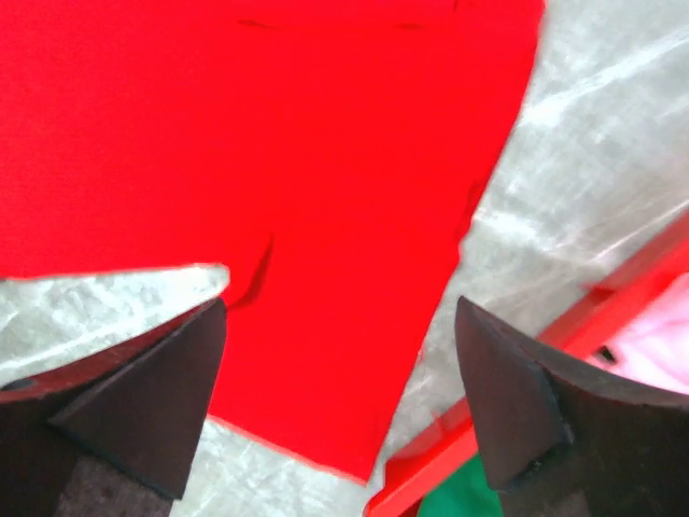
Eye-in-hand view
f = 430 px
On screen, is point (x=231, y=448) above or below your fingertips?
Point (x=231, y=448) appears below the fingertips in the 2D image.

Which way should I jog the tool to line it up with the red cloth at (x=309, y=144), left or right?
I'd say left.

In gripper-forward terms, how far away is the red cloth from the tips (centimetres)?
That'd be 18.2 cm.

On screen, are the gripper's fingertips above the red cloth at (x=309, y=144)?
No.

